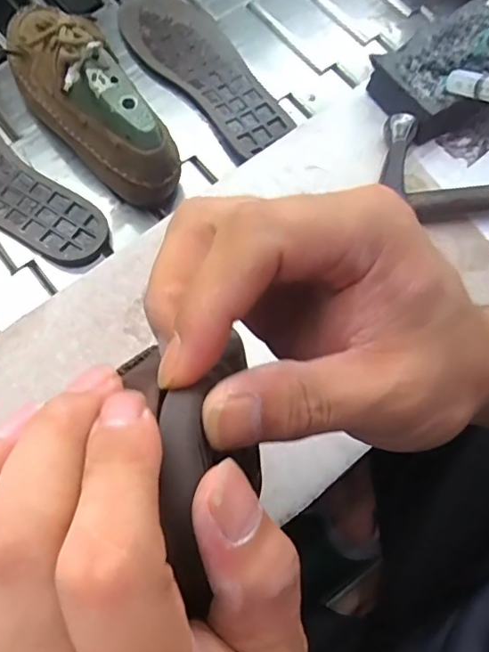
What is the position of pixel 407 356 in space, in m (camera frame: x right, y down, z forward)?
(0.049, 0.011, 0.162)

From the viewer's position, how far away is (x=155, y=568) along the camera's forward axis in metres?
0.10

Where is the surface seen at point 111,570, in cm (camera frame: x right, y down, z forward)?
(-2.5, 4.6, 9.1)

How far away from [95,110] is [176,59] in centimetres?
15.8

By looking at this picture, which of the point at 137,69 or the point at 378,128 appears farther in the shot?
the point at 137,69

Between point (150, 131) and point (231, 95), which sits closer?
point (150, 131)

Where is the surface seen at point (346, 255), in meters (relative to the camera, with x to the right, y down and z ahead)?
(0.028, -0.018, 0.155)

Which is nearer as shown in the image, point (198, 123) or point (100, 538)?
point (100, 538)

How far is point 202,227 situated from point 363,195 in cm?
4.8

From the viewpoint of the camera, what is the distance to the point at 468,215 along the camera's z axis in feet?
1.51

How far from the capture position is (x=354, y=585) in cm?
58.3

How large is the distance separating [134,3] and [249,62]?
15.4 cm

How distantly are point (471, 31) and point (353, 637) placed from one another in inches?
22.09

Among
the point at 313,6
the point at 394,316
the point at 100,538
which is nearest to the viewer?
the point at 100,538

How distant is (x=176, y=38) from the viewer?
0.60m

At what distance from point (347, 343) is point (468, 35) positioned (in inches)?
17.91

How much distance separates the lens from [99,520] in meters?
0.10

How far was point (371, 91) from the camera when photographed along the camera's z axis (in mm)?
514

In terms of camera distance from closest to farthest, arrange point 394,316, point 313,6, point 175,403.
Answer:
point 175,403, point 394,316, point 313,6

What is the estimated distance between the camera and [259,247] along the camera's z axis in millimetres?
141

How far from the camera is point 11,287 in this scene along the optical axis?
1.585ft

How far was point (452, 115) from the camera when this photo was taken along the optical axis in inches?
19.57

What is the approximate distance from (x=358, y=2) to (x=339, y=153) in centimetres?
27.2
